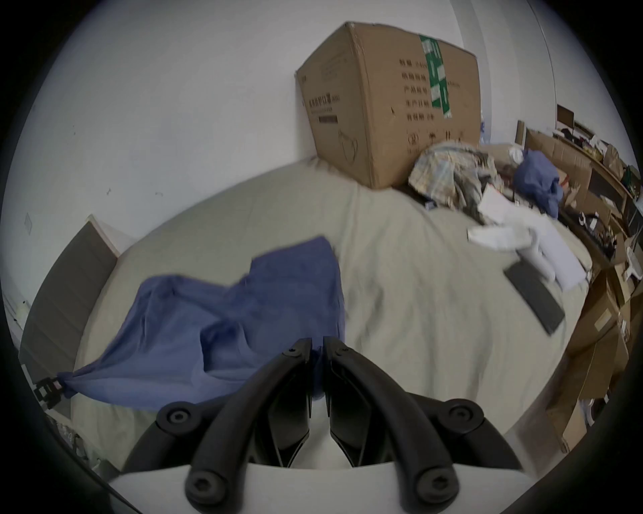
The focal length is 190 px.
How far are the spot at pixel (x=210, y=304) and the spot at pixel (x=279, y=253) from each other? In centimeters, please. 17.3cm
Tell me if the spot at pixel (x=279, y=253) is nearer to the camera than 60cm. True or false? true
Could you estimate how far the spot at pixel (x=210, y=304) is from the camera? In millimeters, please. 318mm
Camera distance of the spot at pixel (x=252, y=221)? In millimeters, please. 534mm
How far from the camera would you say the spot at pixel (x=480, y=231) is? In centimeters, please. 31.3cm
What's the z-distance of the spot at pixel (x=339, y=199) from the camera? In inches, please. 20.2in
